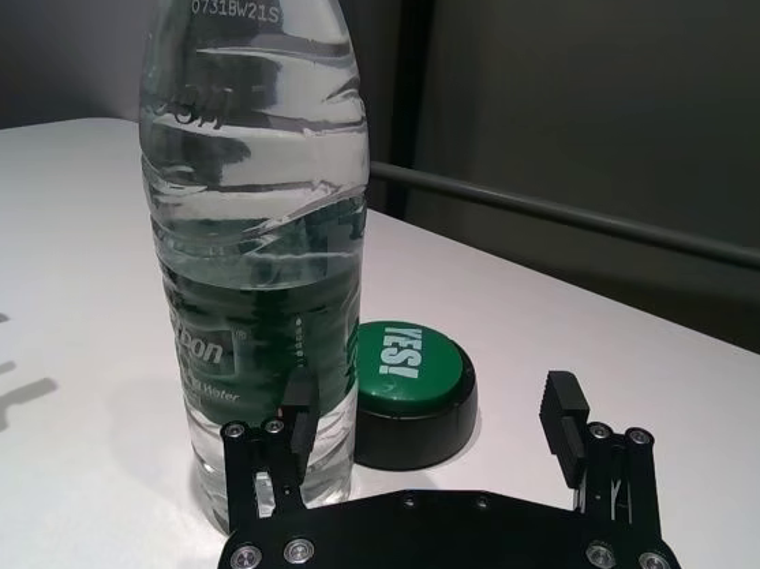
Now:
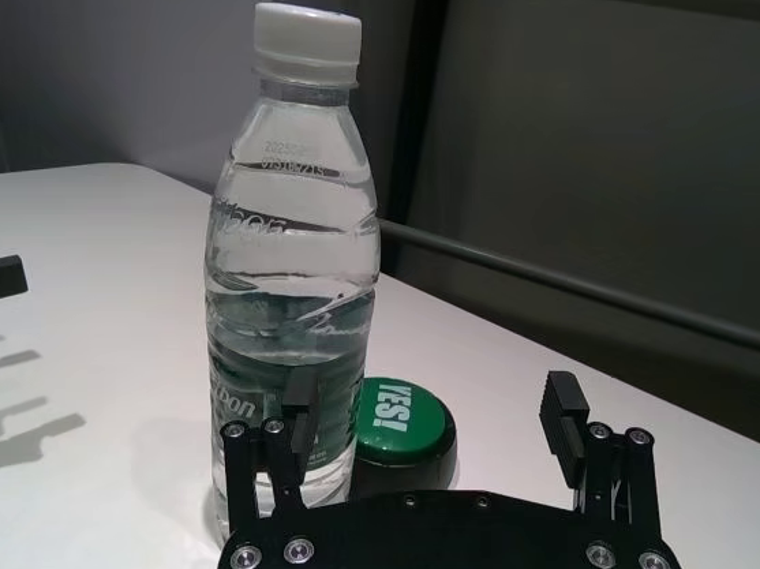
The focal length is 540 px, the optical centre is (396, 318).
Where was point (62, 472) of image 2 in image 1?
[30, 443]
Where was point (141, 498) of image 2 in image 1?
[119, 468]
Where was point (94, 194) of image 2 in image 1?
[70, 148]
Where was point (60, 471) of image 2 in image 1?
[29, 442]
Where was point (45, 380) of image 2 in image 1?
[14, 343]
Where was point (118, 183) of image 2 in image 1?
[95, 136]
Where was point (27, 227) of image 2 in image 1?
out of view
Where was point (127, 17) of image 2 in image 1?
out of view
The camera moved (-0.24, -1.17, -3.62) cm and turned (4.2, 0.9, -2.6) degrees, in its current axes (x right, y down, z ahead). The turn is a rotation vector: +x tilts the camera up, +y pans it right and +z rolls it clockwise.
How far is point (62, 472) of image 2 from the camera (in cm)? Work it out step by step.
Match in image 1: (30, 443)
Lens distortion: small
Corrected for the turn = (30, 443) rotated by (-4.2, -0.9, 2.6) degrees = (4, 470)
Disparity in x = 4 − 62 = -58 px
Pixels from centre = 4 − 396 = -392 px
Depth = (focal length × move right − pixels from centre × move ahead) ÷ disparity = (540 × (-0.24) − (-392) × (-3.62)) ÷ (-58) = (-129.6 − 1419.04) ÷ (-58) = -1548.64 ÷ (-58) = 26.7 cm
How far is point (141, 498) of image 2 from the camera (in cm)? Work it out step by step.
Match in image 1: (119, 468)
Lens distortion: small
Corrected for the turn = (119, 468) rotated by (-4.2, -0.9, 2.6) degrees = (94, 500)
Disparity in x = 94 − 141 = -47 px
Pixels from centre = 94 − 396 = -302 px
Depth = (focal length × move right − pixels from centre × move ahead) ÷ disparity = (540 × (-0.24) − (-302) × (-3.62)) ÷ (-47) = (-129.6 − 1093.24) ÷ (-47) = -1222.84 ÷ (-47) = 26.0 cm
